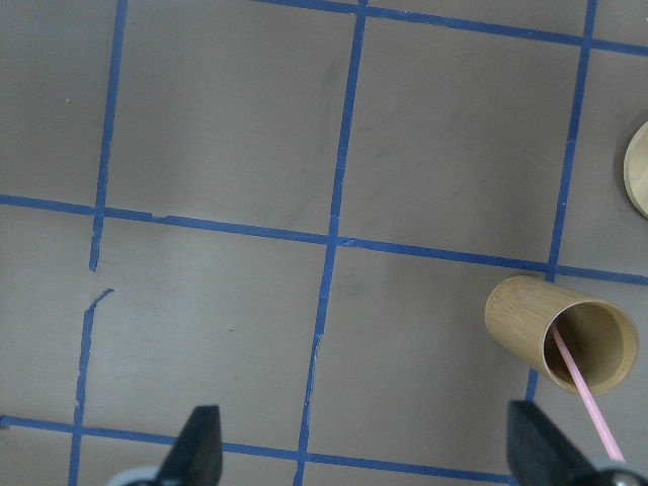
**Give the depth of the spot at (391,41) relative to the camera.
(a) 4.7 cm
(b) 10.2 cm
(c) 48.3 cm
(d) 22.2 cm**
c

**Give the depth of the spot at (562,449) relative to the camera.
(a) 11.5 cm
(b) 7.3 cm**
a

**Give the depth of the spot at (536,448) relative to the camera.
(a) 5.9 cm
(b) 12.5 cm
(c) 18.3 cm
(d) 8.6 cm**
b

